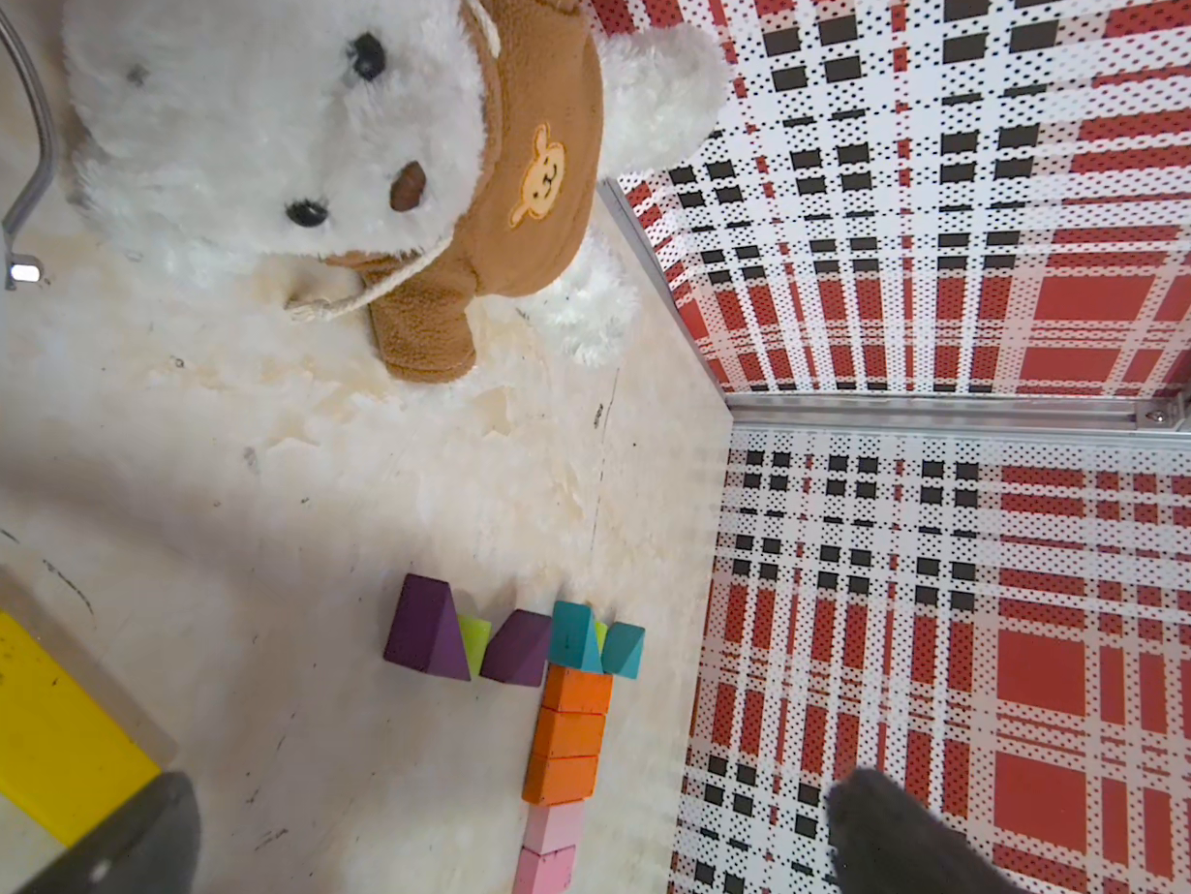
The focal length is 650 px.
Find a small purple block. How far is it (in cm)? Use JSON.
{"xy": [519, 644], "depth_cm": 40.6}
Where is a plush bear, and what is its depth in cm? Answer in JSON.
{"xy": [351, 91], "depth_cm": 18.2}
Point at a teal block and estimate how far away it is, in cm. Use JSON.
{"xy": [623, 652], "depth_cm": 52.8}
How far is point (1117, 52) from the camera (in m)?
0.373
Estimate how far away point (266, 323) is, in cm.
26.2
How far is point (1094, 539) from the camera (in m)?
0.680
